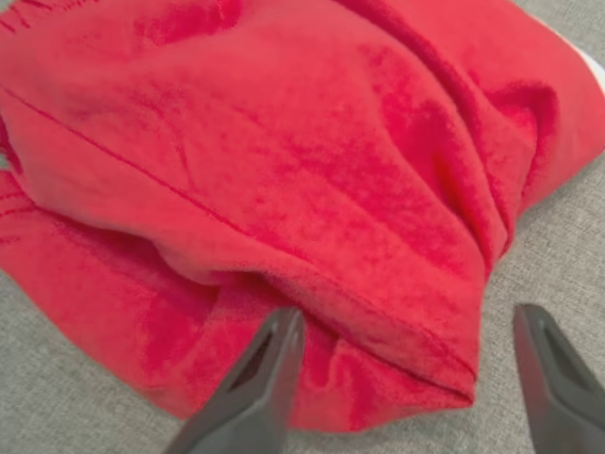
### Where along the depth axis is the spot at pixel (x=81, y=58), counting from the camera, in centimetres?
12.7 cm

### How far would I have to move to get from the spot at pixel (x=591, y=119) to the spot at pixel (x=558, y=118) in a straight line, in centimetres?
2.4 cm

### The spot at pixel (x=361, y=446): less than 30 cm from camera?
yep

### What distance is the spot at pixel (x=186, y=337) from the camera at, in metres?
0.134 m

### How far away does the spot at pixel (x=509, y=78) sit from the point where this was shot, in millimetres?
138 mm

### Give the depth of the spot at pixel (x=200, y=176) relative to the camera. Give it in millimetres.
114 mm

